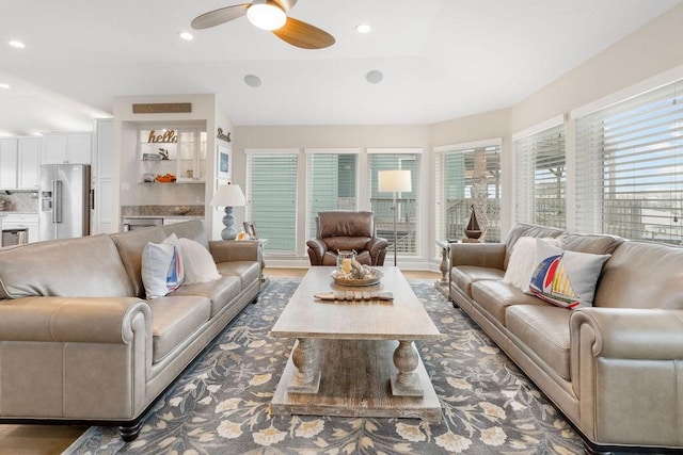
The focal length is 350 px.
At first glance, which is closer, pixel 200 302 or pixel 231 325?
pixel 200 302

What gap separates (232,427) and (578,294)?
7.04 feet

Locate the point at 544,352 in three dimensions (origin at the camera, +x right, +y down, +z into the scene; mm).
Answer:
(1036, 636, 1773)

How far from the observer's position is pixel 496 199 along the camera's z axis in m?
5.15

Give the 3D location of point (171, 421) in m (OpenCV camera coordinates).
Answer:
(-0.84, 0.96, 1.71)

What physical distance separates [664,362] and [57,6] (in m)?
5.46

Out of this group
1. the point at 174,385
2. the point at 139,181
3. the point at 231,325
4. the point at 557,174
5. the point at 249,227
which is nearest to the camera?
the point at 174,385

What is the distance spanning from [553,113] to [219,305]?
13.2 ft

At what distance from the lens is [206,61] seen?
4.62 meters

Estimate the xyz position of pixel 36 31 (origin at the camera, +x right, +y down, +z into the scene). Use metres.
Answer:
(-3.49, -2.25, 3.99)

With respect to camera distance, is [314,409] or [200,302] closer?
[314,409]

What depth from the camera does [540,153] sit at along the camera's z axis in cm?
430

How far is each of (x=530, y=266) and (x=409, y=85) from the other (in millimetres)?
3305

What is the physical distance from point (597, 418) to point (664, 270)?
93cm

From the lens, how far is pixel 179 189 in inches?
233

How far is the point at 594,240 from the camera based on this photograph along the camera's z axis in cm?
246

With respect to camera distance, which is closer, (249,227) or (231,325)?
(231,325)

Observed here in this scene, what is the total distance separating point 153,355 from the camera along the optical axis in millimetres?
1717

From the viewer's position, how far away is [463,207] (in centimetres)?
551

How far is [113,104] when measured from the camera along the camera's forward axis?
544 centimetres

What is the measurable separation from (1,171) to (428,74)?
8.12m

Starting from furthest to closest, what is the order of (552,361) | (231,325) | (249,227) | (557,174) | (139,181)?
(139,181) > (249,227) > (557,174) > (231,325) > (552,361)

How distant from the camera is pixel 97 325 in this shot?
147 cm
